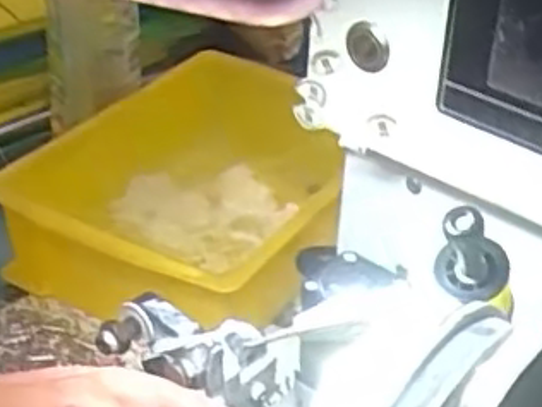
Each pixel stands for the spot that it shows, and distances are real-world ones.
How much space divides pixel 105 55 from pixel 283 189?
0.15 meters

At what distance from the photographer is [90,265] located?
23.80 inches

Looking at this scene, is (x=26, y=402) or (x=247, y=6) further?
(x=26, y=402)

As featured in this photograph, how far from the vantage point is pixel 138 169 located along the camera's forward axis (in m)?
0.67

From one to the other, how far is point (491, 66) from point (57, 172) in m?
0.35

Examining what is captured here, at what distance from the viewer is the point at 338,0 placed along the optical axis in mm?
393

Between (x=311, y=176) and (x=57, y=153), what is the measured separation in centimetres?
17.1

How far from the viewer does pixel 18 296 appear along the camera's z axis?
61.2 cm

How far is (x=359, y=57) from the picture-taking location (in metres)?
0.40

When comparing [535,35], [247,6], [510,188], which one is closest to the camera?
[247,6]

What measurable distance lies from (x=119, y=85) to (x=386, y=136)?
0.33 meters

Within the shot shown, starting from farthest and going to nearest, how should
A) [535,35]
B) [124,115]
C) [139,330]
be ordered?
[124,115], [139,330], [535,35]

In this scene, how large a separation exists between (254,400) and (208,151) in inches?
11.62

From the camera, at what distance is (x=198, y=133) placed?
68.6 centimetres

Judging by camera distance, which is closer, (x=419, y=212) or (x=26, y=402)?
(x=26, y=402)

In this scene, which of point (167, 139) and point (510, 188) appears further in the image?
point (167, 139)

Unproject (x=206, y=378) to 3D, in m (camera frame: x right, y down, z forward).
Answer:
(-0.025, 0.068, 0.384)

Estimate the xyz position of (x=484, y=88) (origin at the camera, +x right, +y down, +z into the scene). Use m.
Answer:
(0.079, -0.042, 0.361)

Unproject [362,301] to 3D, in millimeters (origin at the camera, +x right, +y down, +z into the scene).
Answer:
(47, 50, 507)

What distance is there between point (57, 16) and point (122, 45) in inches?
1.84

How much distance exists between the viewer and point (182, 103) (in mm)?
684

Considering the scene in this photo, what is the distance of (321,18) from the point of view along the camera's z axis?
1.310ft

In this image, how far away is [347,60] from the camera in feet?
1.33
